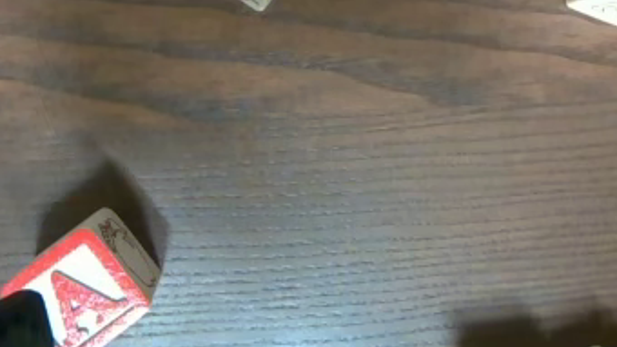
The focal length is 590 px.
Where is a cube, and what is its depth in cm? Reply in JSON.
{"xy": [82, 289], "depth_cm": 16.1}
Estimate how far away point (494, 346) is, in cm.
21.6
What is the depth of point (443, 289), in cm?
21.2
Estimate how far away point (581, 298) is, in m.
0.221
